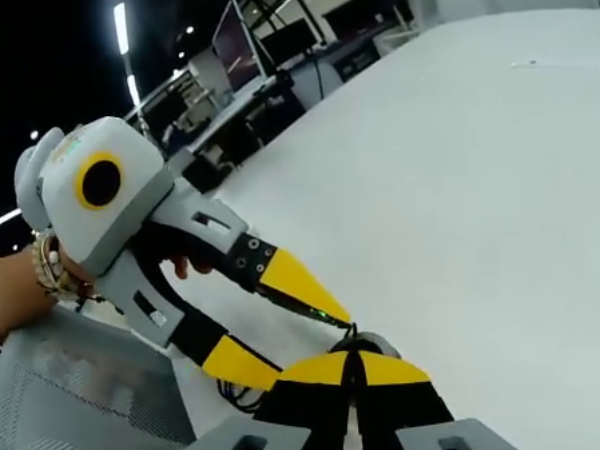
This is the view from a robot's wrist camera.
1. Could you estimate how far pixel (461, 22) is from the camera in centimeters? A rough figure will do.
64
2. Could you estimate how far pixel (386, 72) is from the camera in centimeters? A rough figure will do.
54
3. Could you estimate how far pixel (366, 27) is from the camera in centimeters? A rough figure will do.
194
